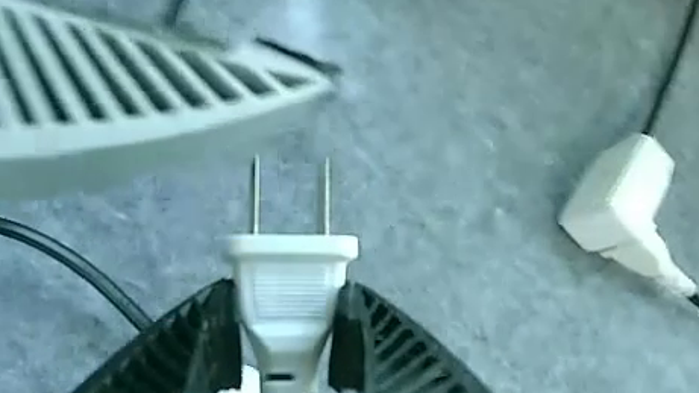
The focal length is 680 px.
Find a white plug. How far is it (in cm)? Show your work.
Position in the image: (610, 213)
Opposite edges: (622, 265), (674, 162)
Span in the image = √((674 − 622)² + (265 − 162)²) = 115 px
Actual span ≈ 4.7 cm
Distance from the camera = focal length × actual span / span in the image = 680 × 4.7 / 115 = 27.8 cm
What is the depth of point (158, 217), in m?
0.228
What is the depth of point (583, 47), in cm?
31.8
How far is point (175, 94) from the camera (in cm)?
7.4
